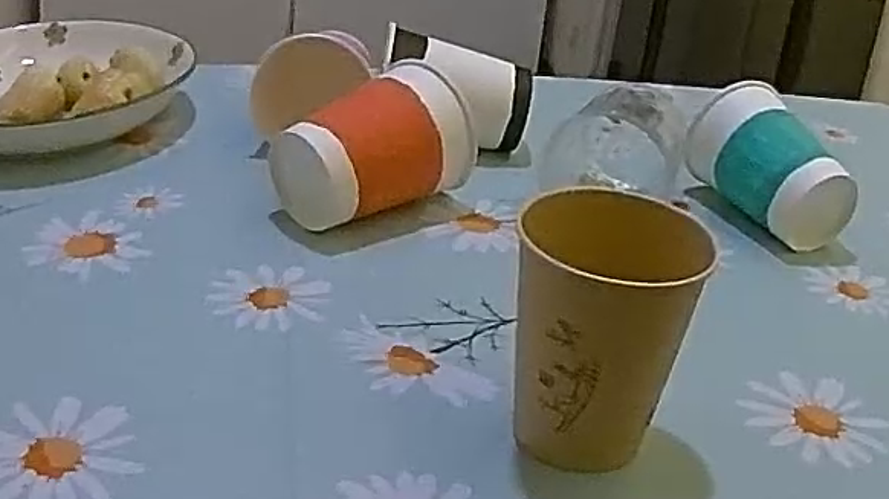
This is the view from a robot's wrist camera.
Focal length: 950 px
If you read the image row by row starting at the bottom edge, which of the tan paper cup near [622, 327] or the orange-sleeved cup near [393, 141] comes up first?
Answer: The tan paper cup.
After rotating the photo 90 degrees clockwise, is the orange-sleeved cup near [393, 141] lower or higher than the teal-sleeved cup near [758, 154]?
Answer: Higher.
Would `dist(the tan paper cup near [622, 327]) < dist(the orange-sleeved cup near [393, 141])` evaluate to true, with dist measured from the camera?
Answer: Yes.
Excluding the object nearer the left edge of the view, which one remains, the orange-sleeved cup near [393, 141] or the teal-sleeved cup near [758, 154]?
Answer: The teal-sleeved cup.
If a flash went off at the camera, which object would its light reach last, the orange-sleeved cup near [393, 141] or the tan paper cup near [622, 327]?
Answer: The orange-sleeved cup.
